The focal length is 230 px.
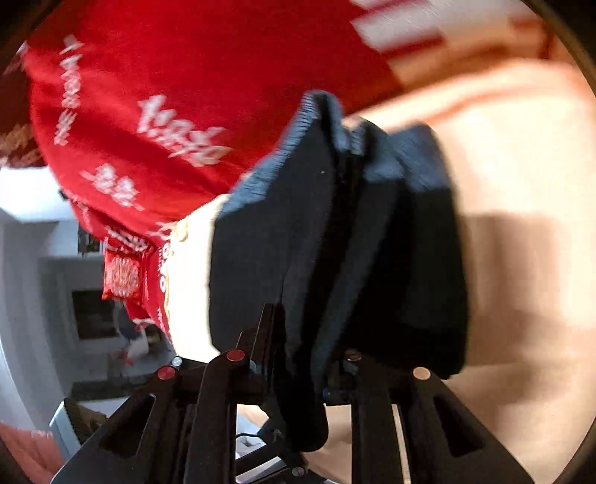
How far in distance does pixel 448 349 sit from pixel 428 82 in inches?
8.79

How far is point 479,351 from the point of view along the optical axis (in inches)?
4.54

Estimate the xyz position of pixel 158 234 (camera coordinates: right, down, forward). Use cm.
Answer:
(-55.5, -7.5, 82.6)

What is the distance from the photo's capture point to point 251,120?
0.745 feet

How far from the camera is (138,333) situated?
2.447 meters

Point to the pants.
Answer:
[335, 242]

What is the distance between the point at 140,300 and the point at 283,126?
1737 millimetres

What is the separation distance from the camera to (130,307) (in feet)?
4.765

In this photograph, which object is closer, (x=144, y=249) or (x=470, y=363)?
(x=470, y=363)

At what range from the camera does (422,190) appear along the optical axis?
5.24 inches

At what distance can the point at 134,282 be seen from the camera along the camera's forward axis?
1.420 m

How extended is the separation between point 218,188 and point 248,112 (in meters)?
0.219

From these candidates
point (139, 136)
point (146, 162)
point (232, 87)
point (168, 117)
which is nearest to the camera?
point (232, 87)

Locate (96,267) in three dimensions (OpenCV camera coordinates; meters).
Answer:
(-2.630, 0.198, 2.222)

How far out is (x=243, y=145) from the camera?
0.275 m

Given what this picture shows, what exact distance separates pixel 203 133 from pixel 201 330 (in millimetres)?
465

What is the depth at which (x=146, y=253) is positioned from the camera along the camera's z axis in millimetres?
1207

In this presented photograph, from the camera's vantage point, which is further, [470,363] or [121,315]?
[121,315]
